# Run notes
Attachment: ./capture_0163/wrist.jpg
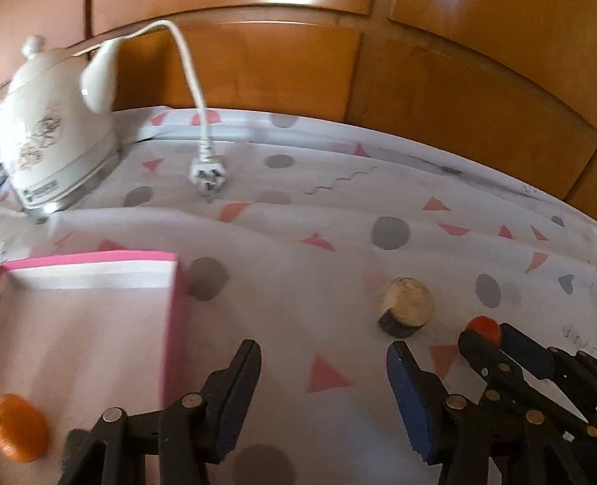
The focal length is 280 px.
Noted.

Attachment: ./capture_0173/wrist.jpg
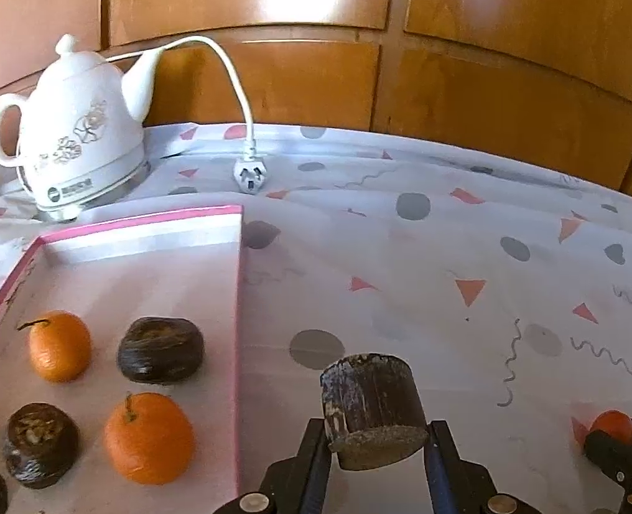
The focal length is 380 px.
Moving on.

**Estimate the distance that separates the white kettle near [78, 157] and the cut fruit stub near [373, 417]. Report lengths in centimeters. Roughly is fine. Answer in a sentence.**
The distance of the white kettle near [78, 157] from the cut fruit stub near [373, 417] is about 38 cm.

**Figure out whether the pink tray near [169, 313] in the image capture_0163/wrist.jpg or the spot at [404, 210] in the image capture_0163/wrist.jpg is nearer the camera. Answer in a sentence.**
Looking at the spot at [404, 210] in the image capture_0163/wrist.jpg and the pink tray near [169, 313] in the image capture_0163/wrist.jpg, the camera sits closer to the pink tray near [169, 313] in the image capture_0163/wrist.jpg.

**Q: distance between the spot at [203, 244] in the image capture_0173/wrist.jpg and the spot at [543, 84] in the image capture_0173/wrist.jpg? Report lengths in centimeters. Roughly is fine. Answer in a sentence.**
A string stretched from the spot at [203, 244] in the image capture_0173/wrist.jpg to the spot at [543, 84] in the image capture_0173/wrist.jpg would measure 44 cm.

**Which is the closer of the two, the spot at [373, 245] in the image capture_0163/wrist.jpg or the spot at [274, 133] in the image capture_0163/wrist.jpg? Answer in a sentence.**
Between the spot at [373, 245] in the image capture_0163/wrist.jpg and the spot at [274, 133] in the image capture_0163/wrist.jpg, the one more in the foreground is the spot at [373, 245] in the image capture_0163/wrist.jpg.

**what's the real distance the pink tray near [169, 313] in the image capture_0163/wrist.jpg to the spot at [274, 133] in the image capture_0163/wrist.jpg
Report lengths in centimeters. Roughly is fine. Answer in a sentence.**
As the crow flies, the pink tray near [169, 313] in the image capture_0163/wrist.jpg to the spot at [274, 133] in the image capture_0163/wrist.jpg is 23 cm.

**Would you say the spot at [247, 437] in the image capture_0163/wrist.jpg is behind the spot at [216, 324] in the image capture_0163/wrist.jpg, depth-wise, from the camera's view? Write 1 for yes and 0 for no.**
0

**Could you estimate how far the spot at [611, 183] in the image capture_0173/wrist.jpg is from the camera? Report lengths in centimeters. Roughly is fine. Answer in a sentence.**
The spot at [611, 183] in the image capture_0173/wrist.jpg lies at roughly 44 cm from the camera.

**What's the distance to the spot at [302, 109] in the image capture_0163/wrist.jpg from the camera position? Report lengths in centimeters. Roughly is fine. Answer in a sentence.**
Measured from the camera, the spot at [302, 109] in the image capture_0163/wrist.jpg is 31 cm away.

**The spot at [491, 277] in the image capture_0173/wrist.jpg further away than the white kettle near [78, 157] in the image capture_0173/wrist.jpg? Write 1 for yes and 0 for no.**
0

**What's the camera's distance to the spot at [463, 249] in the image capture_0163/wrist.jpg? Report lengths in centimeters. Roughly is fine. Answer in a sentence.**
The spot at [463, 249] in the image capture_0163/wrist.jpg lies at roughly 21 cm from the camera.

